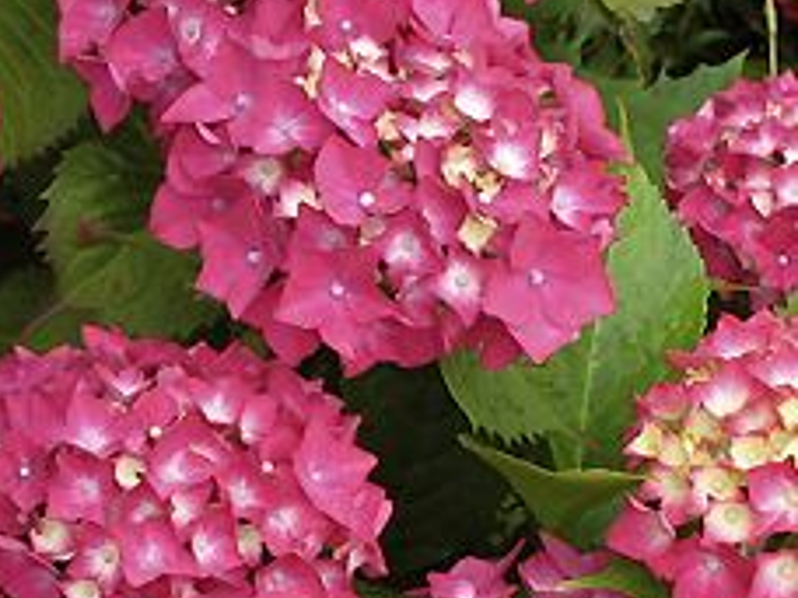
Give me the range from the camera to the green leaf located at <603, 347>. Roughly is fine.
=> About 1.02 metres.
